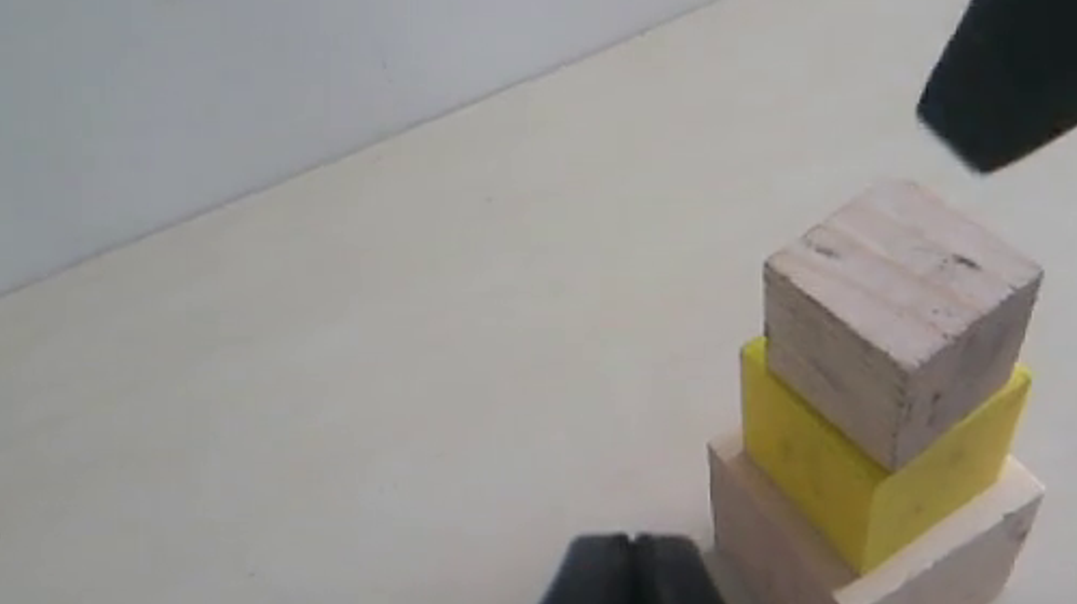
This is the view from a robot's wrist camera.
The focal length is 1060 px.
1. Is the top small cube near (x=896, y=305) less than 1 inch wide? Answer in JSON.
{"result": false}
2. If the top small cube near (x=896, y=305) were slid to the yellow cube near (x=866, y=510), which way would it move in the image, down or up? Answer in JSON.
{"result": "down"}
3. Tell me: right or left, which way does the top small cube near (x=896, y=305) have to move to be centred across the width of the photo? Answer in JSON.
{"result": "left"}
